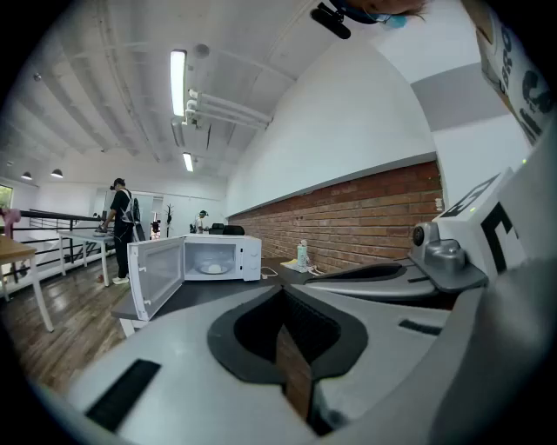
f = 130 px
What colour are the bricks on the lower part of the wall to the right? Reddish brown
So is the spot @ (201, 296) further from the camera than 45 inches, would you say? no
Straight-line distance, the white microwave @ (236, 258) to the spot at (345, 163)? A rough figure will do. Reply in plain English. The real-world distance between the white microwave @ (236, 258) and the spot at (345, 163) is approximately 35 inches.
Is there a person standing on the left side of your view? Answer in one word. Yes
What is the depth value of the white microwave @ (236, 258)? A rough figure will do. Reply in plain English. As far as I can tell, the white microwave @ (236, 258) is 29 inches from the camera.
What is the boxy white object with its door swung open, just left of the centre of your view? It is a microwave oven.
